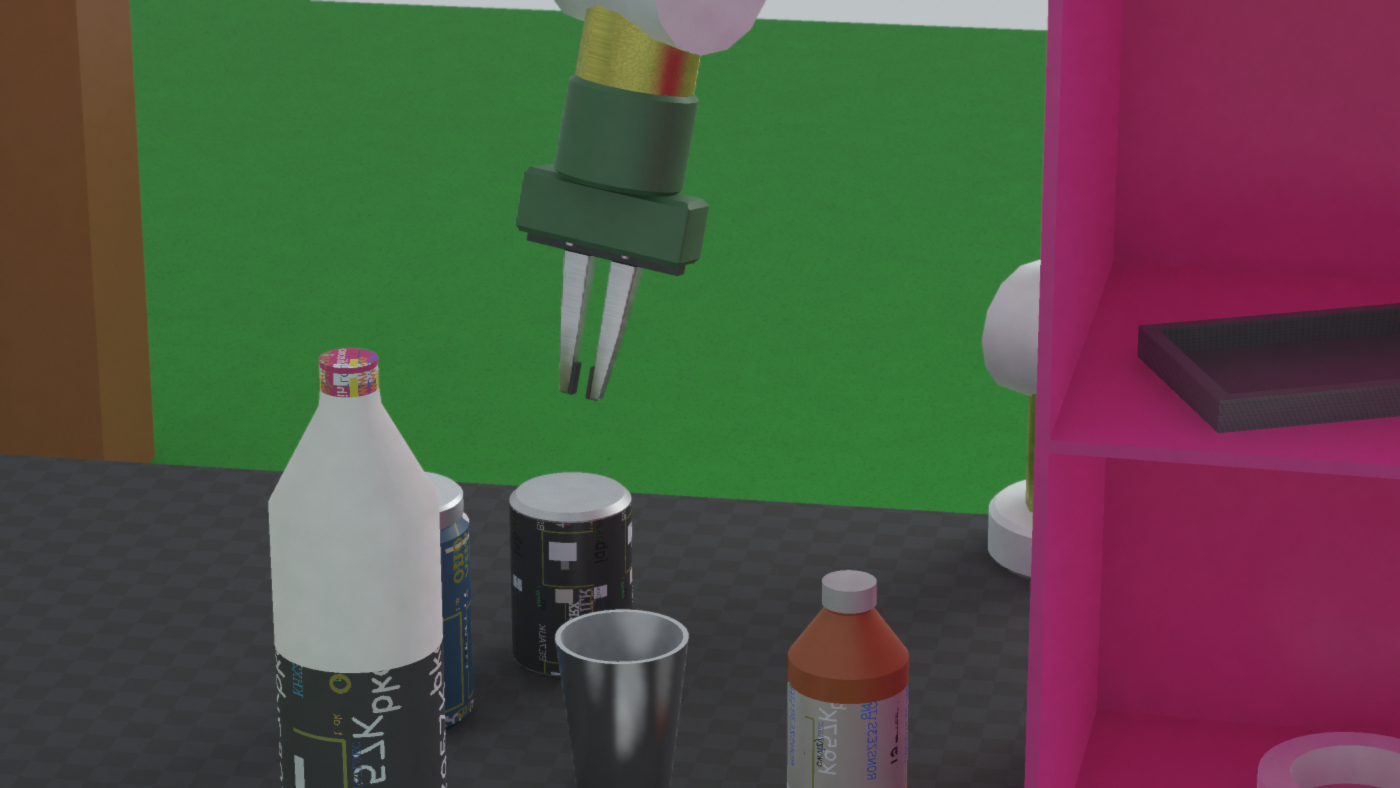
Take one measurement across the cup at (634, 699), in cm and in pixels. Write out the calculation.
Actual size ~ 6.5 cm
Edges: (564, 699), (680, 699)
Size in the image = 680 - 564 = 116 px
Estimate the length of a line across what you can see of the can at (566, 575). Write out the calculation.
Actual size ~ 7.3 cm
Edges: (511, 576), (631, 575)
Size in the image = sqrt((631 - 511)**2 + (576 - 575)**2) = 120 px
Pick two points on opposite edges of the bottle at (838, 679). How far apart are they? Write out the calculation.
Actual size ~ 6.6 cm
Edges: (788, 679), (908, 679)
Size in the image = 908 - 788 = 120 px
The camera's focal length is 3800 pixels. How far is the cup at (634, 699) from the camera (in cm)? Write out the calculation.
Depth = focal length * actual size / size in the image = 3800 * 6.5 / 116 = 212.9 cm
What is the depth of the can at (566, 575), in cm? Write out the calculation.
Depth = focal length * actual size / size in the image = 3800 * 7.3 / 120 = 231.2 cm
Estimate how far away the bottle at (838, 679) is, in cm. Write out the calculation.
Depth = focal length * actual size / size in the image = 3800 * 6.6 / 120 = 209.0 cm
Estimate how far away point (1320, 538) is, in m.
2.187
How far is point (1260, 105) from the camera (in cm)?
210.7
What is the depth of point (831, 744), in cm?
208.4
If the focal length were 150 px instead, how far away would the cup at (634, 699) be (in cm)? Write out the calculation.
Depth = focal length * actual size / size in the image = 150 * 6.5 / 116 = 8.4 cm
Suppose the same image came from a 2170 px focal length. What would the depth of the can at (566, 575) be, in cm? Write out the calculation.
Depth = focal length * actual size / size in the image = 2170 * 7.3 / 120 = 132.0 cm
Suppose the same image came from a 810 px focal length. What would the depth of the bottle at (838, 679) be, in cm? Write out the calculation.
Depth = focal length * actual size / size in the image = 810 * 6.6 / 120 = 44.5 cm
